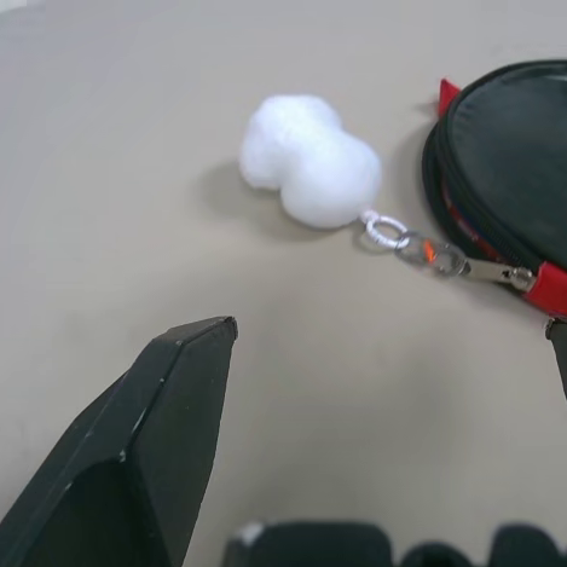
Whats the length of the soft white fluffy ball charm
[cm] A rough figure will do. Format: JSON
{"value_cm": 6}
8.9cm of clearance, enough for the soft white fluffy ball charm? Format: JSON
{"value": true}
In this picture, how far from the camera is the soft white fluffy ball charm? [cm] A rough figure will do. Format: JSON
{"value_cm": 17}
